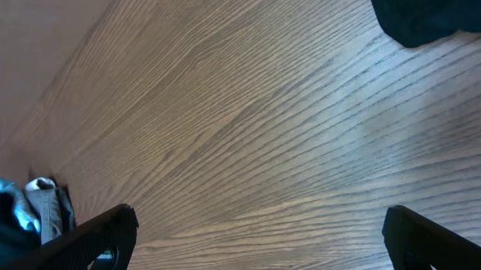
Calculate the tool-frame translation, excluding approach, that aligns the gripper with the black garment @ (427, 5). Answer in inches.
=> right by 4.7 inches / up by 2.7 inches
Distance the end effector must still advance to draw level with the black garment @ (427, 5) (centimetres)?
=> approx. 13.6 centimetres
